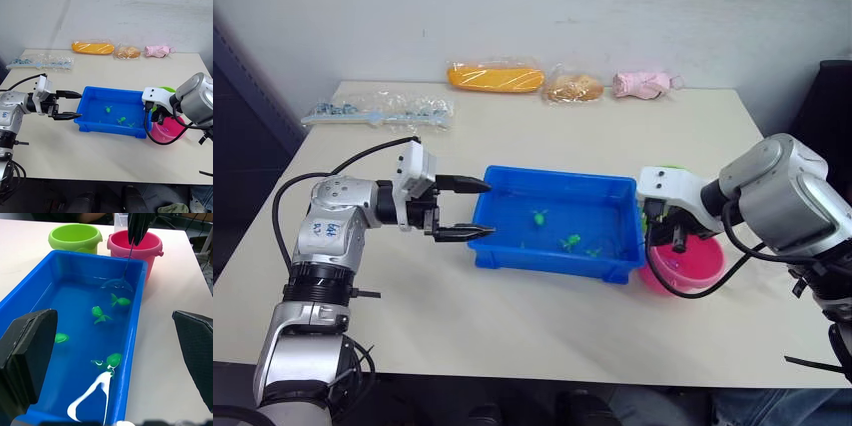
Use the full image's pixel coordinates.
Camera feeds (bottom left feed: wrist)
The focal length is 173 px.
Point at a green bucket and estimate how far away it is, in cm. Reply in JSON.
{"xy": [74, 238], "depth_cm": 41.2}
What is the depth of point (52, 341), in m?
0.09
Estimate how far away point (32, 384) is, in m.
0.06
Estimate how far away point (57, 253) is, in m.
0.33
